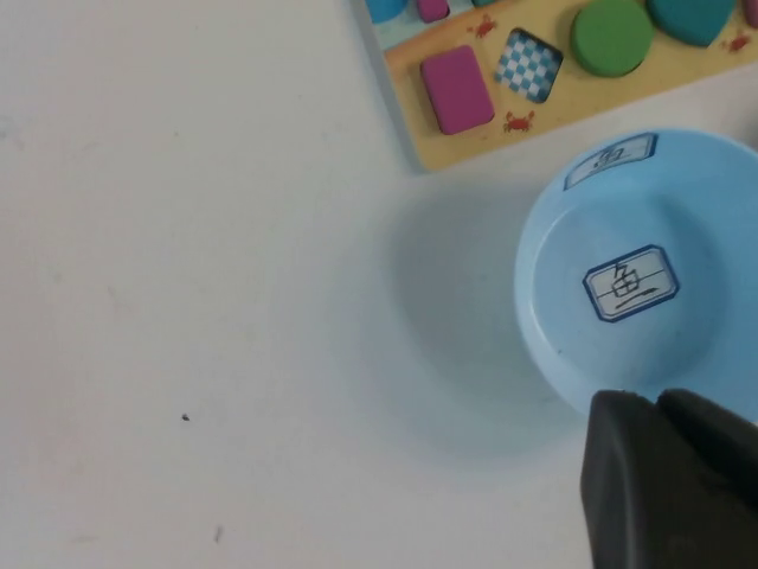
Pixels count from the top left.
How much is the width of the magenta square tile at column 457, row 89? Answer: approximately 2.5 cm
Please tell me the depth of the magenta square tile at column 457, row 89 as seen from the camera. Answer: approximately 31.0 cm
